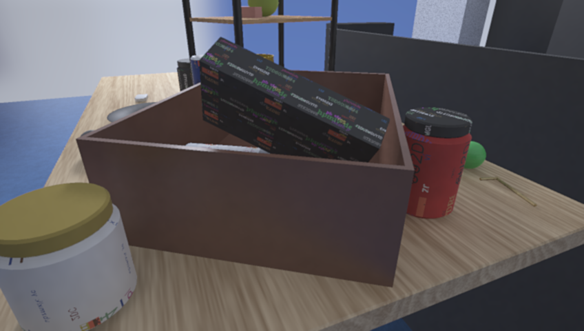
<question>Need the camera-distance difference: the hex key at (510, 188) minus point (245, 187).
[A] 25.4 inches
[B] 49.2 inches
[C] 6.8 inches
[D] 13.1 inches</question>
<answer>C</answer>
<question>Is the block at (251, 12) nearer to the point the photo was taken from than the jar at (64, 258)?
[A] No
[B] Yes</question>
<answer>A</answer>
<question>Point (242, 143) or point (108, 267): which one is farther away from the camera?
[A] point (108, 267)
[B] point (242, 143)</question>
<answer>B</answer>
